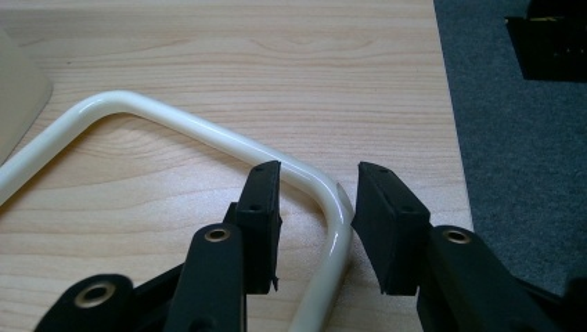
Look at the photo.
Of the surface at column 85, row 114 and the surface at column 555, row 245, the lower depth value goes to the surface at column 85, row 114.
Checking the surface at column 568, row 58 against the surface at column 305, row 270, the farther from the camera turns out to be the surface at column 568, row 58.
Judging by eye, the surface at column 450, row 121 is 15 cm from the camera.
